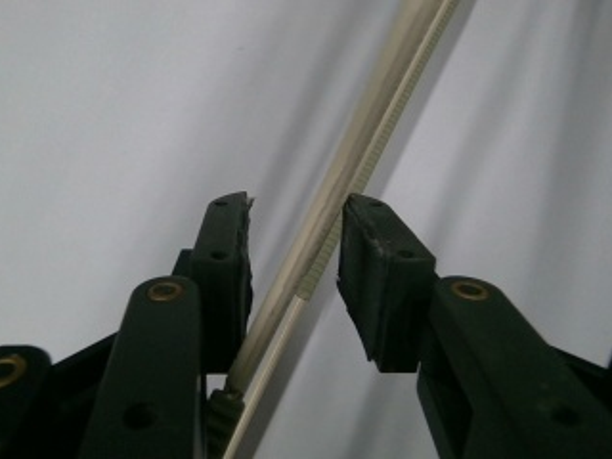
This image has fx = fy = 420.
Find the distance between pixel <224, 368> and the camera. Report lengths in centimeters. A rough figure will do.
8 centimeters
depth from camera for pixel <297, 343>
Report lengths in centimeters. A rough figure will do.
15 centimeters
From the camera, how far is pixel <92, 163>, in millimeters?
178 millimeters
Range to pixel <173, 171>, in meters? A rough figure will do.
0.17 meters
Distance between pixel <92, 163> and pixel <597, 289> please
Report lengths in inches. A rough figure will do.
8 inches
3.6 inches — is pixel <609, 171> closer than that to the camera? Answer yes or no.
no
